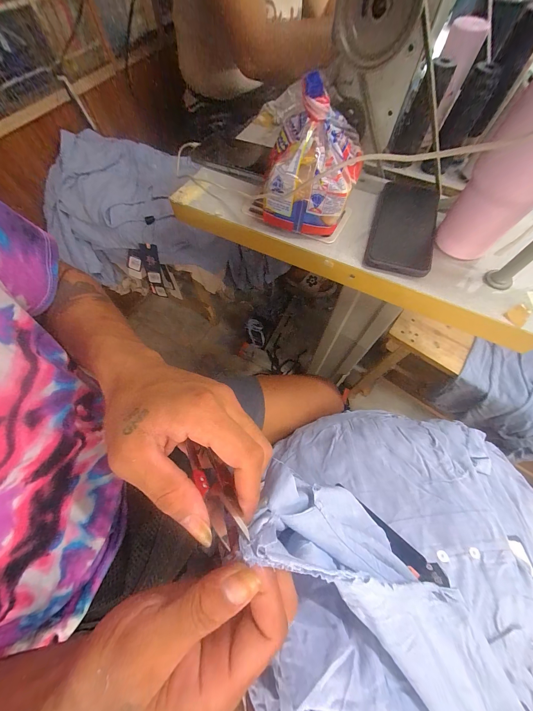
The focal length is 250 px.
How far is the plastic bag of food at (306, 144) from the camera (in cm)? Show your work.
Edge pixels: (320, 73), (276, 228)
Real span ≈ 20.2 cm
Span in the image = √((320 - 276)² + (228 - 73)²) = 161 px
Distance = focal length · real span / span in the image = 250 · 20.2 / 161 = 31.4 cm
